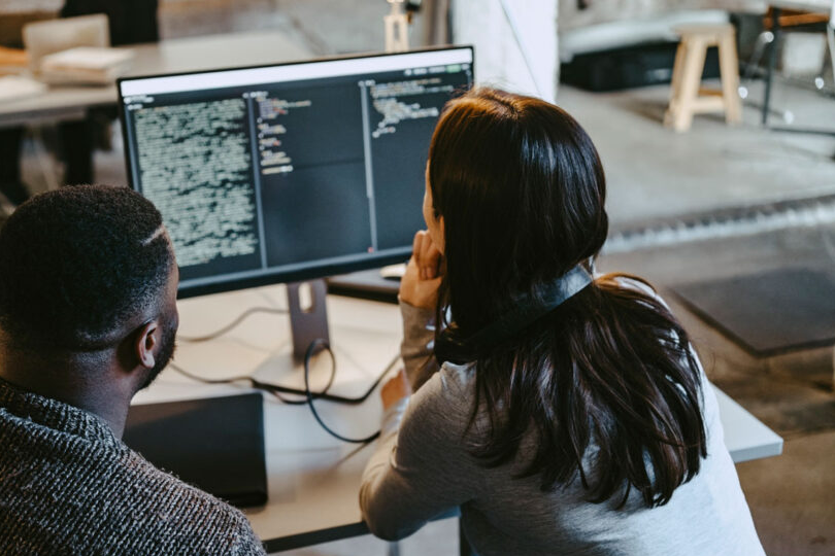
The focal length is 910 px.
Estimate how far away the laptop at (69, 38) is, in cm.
347.9
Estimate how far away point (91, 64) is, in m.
3.281
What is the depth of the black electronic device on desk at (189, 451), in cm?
127.9
